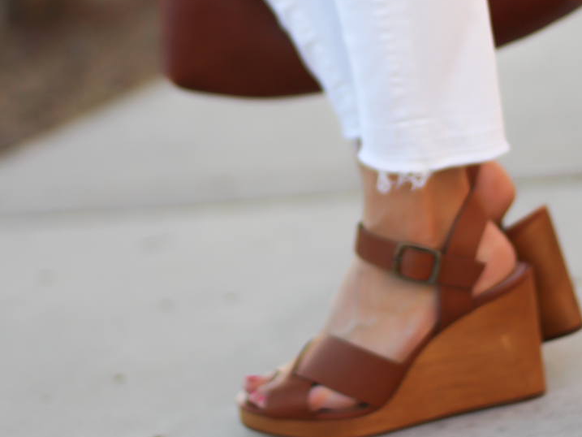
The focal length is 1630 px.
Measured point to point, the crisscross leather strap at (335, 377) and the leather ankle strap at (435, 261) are 0.1 m apart.
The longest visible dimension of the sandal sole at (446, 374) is 0.2 m.
